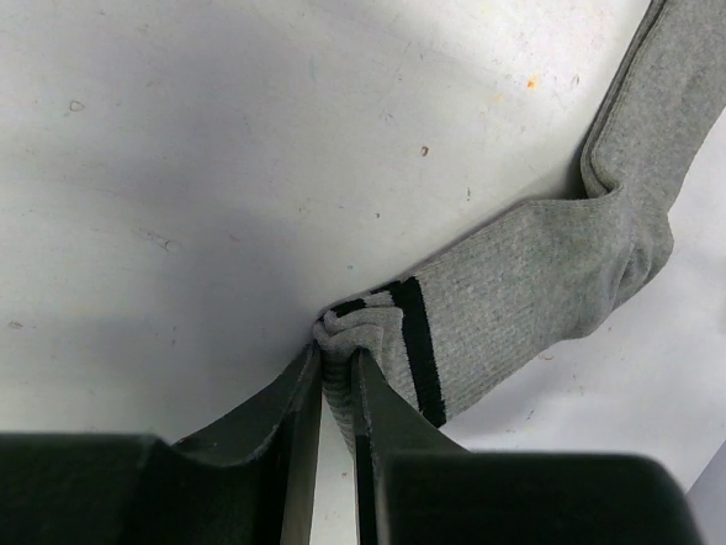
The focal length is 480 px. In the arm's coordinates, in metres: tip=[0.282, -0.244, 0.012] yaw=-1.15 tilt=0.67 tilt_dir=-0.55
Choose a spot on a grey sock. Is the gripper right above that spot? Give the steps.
Grey sock: pixel (542, 274)
Spot straight below the gripper: (336, 356)
Gap right in the picture ≈ 0.085 m
Gap up in the picture ≈ 0.009 m
Picture right, in the arm's axes = (cos(yaw), sin(yaw)) = (cos(-1.15), sin(-1.15)) = (0.408, -0.913)
Picture up, in the arm's axes = (-sin(yaw), cos(yaw)) = (0.913, 0.408)
Move = gap right × picture right + gap up × picture up = 0.085 × (0.408, -0.913) + 0.009 × (0.913, 0.408) = (0.043, -0.074) m
Target = tip + move = (0.282, -0.244) + (0.043, -0.074) = (0.325, -0.318) m
Distance to move = √(0.043² + (-0.074)²) = 0.086 m
Lined up (within 0.02 m)? 0.086 ≥ 0.02, so no
